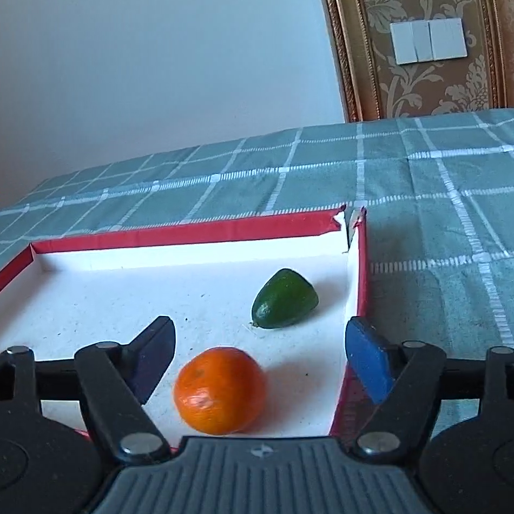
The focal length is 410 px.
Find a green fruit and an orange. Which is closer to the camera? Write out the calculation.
Green fruit: pixel (284, 305), depth ≈ 23.2 cm
Orange: pixel (219, 390), depth ≈ 16.8 cm
Compare the depths: 16.8 < 23.2
Closer to the camera: orange
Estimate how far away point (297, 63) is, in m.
0.796
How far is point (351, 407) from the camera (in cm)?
18.1
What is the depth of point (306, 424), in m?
0.176
